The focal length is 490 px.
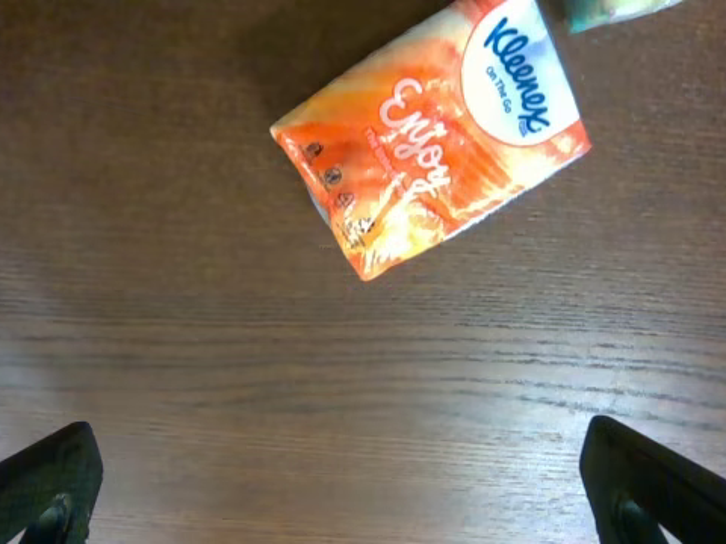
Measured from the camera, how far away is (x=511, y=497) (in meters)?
0.207

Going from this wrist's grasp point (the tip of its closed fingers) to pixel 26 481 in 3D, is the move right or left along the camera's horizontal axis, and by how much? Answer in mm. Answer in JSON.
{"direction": "left", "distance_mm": 46}

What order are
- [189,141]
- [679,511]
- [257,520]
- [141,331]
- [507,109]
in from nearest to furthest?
[679,511] < [507,109] < [189,141] < [141,331] < [257,520]

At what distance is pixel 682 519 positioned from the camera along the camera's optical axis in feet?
0.230

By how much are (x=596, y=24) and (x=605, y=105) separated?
0.030 meters

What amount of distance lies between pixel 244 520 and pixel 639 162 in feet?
0.669

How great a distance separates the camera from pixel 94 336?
174mm

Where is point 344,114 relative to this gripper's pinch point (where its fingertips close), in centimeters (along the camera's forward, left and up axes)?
(3.0, 0.0, 7.4)

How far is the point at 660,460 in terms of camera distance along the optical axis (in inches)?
3.00

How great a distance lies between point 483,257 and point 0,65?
0.165 m

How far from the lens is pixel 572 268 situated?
17.5 centimetres

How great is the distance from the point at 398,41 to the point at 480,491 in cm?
17.5

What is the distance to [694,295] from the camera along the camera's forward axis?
18.1cm

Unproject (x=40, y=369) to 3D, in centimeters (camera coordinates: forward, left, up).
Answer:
(17.7, 12.1, -3.6)

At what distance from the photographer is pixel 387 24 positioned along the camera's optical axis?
0.147 meters

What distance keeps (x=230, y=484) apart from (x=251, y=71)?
0.518ft

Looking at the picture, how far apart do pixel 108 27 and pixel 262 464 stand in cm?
16.4

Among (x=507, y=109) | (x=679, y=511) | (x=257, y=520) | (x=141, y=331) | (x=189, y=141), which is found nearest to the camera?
(x=679, y=511)

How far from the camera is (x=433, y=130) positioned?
131mm

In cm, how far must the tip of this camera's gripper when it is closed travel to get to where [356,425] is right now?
10.0

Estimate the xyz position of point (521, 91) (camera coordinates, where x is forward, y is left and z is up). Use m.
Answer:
(0.130, -0.041, 0.047)

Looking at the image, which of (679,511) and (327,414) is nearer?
(679,511)

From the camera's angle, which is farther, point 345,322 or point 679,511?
point 345,322

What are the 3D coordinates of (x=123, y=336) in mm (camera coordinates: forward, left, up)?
(175, 87, -23)

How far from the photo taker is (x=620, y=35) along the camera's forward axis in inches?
5.96

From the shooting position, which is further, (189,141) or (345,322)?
(345,322)

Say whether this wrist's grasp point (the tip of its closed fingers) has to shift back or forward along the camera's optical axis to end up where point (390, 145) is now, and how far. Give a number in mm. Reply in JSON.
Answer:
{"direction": "forward", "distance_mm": 34}
